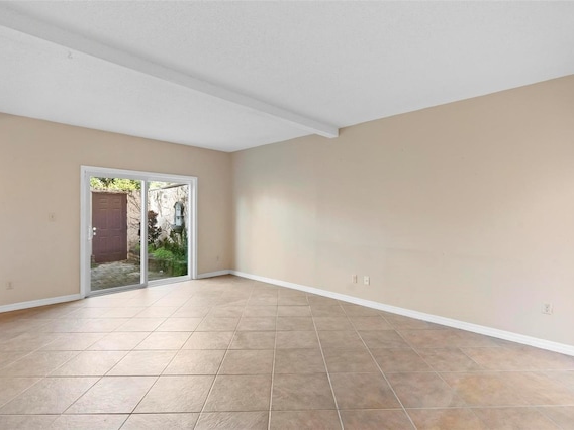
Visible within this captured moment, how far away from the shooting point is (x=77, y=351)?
9.31 feet

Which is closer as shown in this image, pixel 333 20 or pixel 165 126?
pixel 333 20

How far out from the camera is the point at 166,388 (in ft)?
7.33

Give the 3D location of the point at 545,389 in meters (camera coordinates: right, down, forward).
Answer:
(2.03, 1.37, 2.13)

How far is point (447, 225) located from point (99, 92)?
435 cm

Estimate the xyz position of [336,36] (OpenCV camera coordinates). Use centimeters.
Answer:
(38, -138, 216)

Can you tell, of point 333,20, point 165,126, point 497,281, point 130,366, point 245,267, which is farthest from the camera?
point 245,267

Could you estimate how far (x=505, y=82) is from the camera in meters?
2.84

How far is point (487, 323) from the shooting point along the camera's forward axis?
3107mm

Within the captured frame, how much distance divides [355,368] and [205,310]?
7.59 ft

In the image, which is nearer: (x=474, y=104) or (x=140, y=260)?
(x=474, y=104)

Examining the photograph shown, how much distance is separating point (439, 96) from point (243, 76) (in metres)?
2.26

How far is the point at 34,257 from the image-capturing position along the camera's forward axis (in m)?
4.21

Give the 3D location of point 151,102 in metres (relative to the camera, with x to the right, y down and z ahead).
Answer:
(-1.65, -1.38, 3.50)

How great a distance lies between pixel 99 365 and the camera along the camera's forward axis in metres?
2.58

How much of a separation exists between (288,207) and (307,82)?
2650 mm

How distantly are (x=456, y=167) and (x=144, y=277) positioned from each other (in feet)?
17.5

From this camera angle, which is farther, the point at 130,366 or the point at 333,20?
the point at 130,366

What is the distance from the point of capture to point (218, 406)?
2.02 m

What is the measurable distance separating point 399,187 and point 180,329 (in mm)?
3333

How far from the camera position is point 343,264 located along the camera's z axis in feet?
14.6

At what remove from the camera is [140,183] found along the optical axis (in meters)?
5.24

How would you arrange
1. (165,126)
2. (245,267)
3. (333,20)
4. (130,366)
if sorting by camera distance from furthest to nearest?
1. (245,267)
2. (165,126)
3. (130,366)
4. (333,20)
